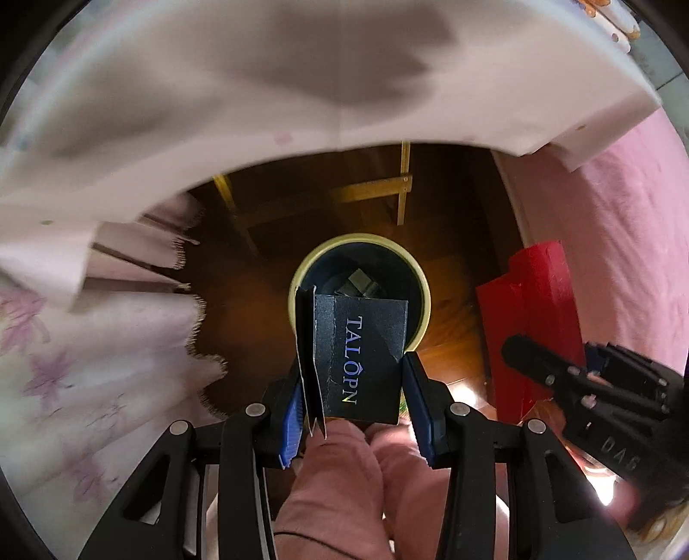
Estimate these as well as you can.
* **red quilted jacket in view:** False
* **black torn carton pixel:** x=359, y=357
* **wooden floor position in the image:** x=241, y=275
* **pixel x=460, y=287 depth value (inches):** 27.6
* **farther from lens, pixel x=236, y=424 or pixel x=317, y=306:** pixel x=317, y=306
